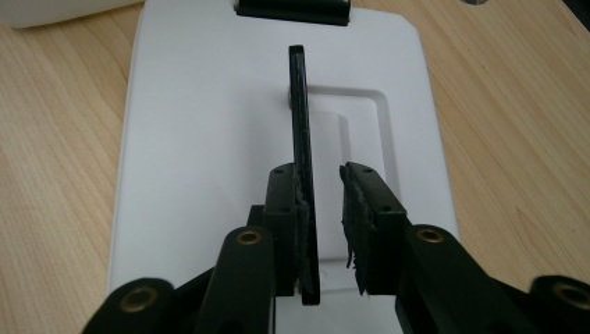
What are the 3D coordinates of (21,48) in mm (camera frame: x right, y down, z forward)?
(-157, -68, 173)

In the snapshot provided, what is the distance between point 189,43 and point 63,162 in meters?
0.093

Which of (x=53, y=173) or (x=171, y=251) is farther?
(x=53, y=173)

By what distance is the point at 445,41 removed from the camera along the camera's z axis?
0.792 ft

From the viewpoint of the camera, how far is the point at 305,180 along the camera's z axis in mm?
100

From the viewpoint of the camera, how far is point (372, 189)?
0.085m

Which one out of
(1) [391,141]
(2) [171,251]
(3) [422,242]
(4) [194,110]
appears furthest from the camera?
(1) [391,141]

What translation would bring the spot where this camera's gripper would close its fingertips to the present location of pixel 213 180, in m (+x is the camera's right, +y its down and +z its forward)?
(-0.048, 0.000, 0.035)

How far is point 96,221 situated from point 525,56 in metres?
0.338

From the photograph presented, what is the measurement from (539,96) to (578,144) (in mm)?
47

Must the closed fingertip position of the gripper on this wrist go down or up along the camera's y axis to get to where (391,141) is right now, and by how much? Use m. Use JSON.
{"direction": "up", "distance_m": 0.021}

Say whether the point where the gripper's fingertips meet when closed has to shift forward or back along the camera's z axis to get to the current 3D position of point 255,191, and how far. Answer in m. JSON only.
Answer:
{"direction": "forward", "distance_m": 0.038}

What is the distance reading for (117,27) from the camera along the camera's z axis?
18.9 centimetres

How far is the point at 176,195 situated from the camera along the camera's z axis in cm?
14.2

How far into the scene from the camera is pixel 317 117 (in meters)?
0.173

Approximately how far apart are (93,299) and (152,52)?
12.9cm

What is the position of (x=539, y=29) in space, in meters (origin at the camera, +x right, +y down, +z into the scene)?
(0.218, -0.122, 0.268)

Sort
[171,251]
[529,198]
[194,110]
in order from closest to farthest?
[171,251]
[194,110]
[529,198]

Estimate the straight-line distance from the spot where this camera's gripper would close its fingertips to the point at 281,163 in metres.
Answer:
0.049

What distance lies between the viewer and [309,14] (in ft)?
0.595

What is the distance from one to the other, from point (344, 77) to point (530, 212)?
0.165 meters

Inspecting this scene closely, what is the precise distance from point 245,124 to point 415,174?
0.325 feet

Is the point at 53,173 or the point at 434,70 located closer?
the point at 53,173

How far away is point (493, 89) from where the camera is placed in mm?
237

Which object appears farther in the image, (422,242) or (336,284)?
(336,284)

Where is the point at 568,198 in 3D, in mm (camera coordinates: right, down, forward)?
(203, 23, 222)

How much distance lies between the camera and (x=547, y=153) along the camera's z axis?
0.755 ft
